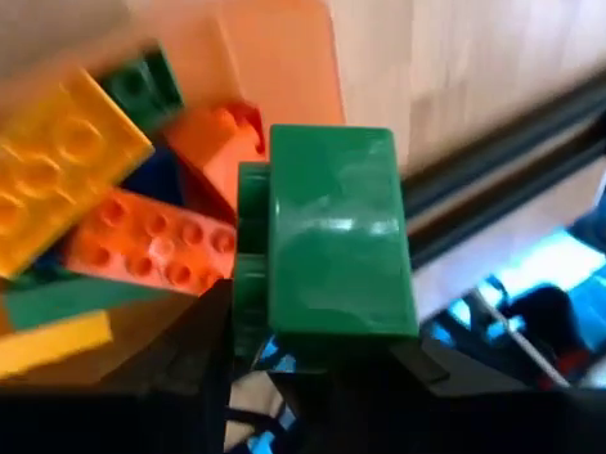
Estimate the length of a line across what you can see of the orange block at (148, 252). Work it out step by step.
Actual size ≈ 3.0 cm
Opposite edges: (142, 283), (158, 203)
Size in the image = √((158 - 142)² + (283 - 203)²) = 82 px
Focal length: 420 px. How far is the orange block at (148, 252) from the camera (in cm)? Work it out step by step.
Distance from the camera = focal length × actual size / size in the image = 420 × 3.0 / 82 = 15.4 cm
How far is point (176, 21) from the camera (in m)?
0.17
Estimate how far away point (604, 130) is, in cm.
34.3
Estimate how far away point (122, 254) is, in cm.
14.9
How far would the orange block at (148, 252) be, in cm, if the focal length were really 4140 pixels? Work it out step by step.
Distance from the camera = focal length × actual size / size in the image = 4140 × 3.0 / 82 = 151.5 cm
